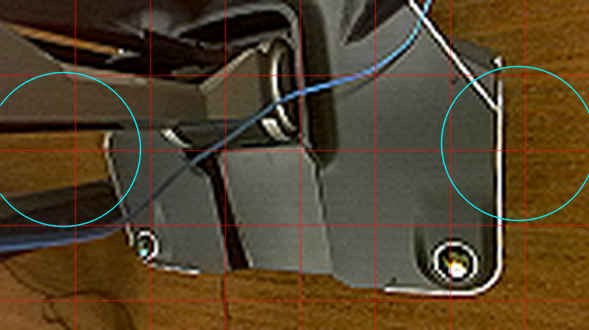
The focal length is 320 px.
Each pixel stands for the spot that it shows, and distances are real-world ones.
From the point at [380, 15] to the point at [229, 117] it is 24 centimeters.
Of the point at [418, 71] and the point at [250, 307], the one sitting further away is the point at [250, 307].
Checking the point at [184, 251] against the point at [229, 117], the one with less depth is the point at [229, 117].
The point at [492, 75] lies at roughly 37 centimeters from the camera.
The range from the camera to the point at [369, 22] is 10 centimeters.
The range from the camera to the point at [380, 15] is 9 centimeters.
